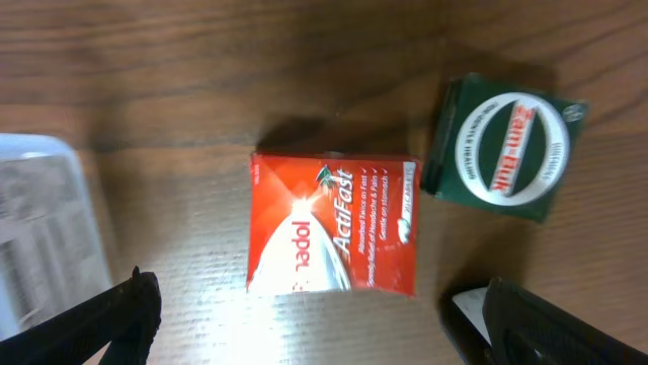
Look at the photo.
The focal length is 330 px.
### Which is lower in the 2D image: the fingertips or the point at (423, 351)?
In the 2D image, the point at (423, 351) appears lower than the fingertips.

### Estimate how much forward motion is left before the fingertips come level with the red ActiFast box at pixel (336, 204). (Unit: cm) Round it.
In the gripper's forward direction, the gap from the tips to the red ActiFast box at pixel (336, 204) measures 7 cm.

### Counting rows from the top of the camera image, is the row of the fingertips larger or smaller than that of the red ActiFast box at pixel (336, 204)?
The row number is larger for the fingertips.

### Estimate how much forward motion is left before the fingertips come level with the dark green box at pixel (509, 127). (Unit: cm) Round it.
In the gripper's forward direction, the gap from the tips to the dark green box at pixel (509, 127) measures 8 cm.

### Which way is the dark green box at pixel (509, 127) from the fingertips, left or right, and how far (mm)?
The arm's lateral step to align the jaws with the dark green box at pixel (509, 127) is 92 mm right.

